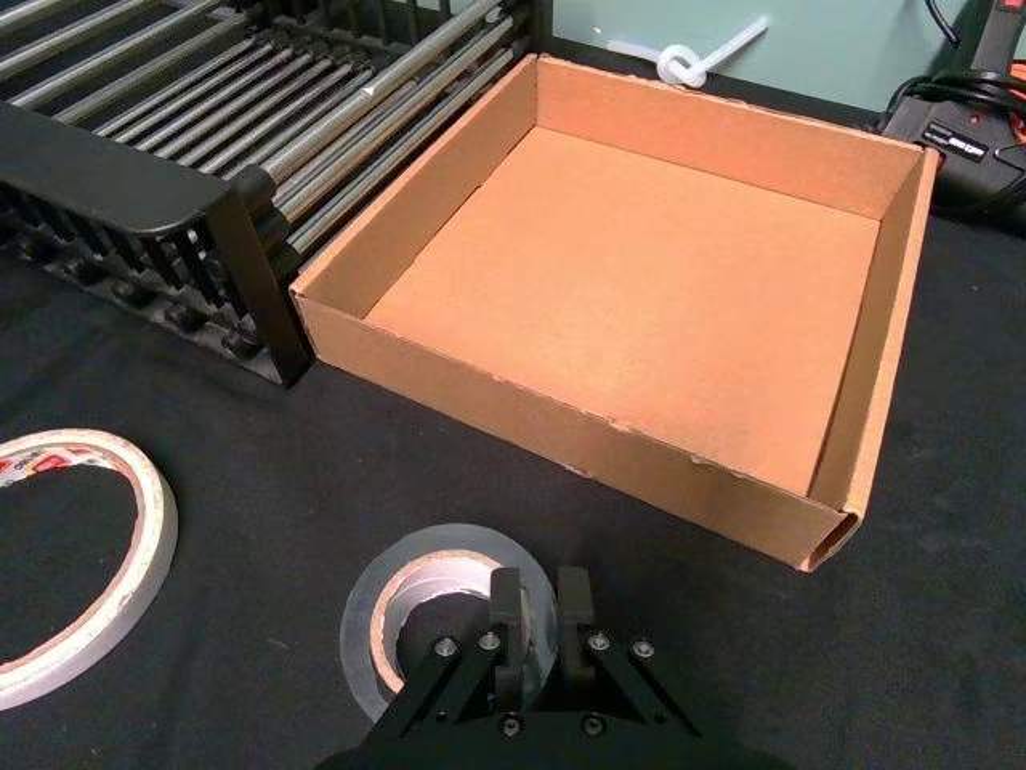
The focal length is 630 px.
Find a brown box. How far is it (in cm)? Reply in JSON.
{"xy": [643, 279], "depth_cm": 28.5}
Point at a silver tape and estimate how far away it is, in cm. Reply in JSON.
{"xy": [443, 560], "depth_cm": 19.0}
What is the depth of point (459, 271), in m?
0.29
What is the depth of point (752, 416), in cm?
23.9
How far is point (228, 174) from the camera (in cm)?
31.7
